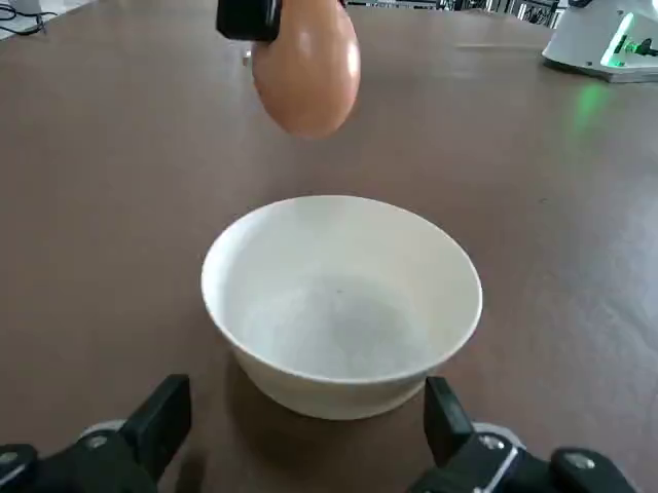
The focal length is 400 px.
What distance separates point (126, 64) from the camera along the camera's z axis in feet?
1.896

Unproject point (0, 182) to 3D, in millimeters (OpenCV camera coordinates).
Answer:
(-254, -54, 305)

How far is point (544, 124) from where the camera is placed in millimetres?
477

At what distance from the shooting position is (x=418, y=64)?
0.675 m

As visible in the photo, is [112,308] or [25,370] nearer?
[25,370]

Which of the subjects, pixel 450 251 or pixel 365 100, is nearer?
pixel 450 251

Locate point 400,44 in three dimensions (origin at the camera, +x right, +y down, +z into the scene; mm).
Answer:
(138, -413, 787)

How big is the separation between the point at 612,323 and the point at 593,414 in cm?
6.9

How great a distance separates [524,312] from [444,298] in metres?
0.069

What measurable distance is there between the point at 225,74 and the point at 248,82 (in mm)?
50

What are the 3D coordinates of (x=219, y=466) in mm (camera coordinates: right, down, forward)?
(-43, 83, 152)

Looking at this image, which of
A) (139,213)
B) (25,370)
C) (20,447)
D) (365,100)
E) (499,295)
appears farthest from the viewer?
(365,100)

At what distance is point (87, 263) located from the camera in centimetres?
23.8

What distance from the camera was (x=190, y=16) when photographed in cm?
90.4

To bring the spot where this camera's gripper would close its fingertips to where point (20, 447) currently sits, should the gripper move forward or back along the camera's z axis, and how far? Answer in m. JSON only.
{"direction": "back", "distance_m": 0.061}

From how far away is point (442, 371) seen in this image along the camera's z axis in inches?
7.59

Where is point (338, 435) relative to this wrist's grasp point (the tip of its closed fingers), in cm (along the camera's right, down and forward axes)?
(1.2, 2.6, 0.9)

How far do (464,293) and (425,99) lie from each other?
419 mm

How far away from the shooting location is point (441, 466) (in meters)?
0.080

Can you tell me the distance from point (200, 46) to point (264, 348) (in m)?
0.669

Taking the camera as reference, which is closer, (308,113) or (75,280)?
(308,113)

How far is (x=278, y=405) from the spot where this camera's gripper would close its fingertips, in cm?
2.8

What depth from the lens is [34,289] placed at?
21.9 centimetres

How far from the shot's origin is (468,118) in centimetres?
47.5

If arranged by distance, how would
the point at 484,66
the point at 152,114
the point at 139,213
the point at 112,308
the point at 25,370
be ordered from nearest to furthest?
1. the point at 25,370
2. the point at 112,308
3. the point at 139,213
4. the point at 152,114
5. the point at 484,66

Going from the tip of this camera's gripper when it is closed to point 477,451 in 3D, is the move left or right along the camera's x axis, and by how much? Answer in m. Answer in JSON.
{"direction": "right", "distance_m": 0.043}

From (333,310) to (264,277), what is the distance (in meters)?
0.040
